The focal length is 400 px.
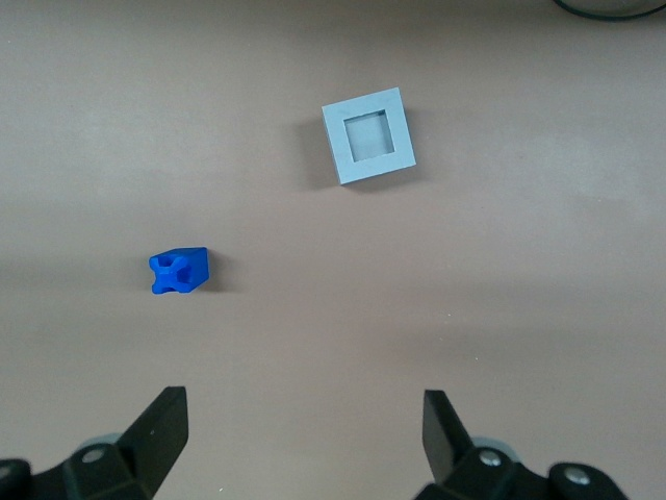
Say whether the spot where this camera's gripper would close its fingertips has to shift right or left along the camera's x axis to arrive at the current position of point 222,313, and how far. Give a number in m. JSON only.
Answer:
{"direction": "left", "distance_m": 0.151}

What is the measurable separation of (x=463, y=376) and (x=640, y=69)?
48.4 cm

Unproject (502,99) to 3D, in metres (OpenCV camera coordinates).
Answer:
(0.220, -0.203, 0.534)

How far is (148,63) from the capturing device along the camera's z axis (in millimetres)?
516

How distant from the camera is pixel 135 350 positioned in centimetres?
56.1

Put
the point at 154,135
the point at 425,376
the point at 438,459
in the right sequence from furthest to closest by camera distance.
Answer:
the point at 425,376 > the point at 154,135 > the point at 438,459

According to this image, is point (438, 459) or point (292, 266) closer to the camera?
point (438, 459)

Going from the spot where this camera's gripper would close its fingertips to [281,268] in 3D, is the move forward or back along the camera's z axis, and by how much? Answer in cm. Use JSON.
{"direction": "forward", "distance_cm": 39.8}

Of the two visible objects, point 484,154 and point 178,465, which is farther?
point 178,465

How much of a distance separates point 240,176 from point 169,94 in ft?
0.461

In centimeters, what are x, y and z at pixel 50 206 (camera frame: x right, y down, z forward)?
(-38.7, -5.9, 53.4)

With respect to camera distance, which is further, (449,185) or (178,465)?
(178,465)

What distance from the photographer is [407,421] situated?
22.93 inches

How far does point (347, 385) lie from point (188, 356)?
0.228m

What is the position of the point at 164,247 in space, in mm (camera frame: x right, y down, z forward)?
(-236, -4, 546)

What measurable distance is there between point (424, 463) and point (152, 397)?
407mm

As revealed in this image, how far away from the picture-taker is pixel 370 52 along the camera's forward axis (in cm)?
52.3

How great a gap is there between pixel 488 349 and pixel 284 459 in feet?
1.107

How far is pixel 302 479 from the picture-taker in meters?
0.588

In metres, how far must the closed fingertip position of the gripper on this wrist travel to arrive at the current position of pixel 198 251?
0.406

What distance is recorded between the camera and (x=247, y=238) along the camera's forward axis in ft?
1.796

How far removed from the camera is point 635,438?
1.948ft

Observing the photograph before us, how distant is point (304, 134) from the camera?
53.3 centimetres

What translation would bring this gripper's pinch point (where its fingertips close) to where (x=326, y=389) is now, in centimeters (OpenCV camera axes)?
(-0.7, 14.5, 41.9)

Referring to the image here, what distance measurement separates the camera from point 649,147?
54.8 cm

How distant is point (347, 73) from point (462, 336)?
0.395m

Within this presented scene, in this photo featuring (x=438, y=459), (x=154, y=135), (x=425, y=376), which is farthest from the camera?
(x=425, y=376)
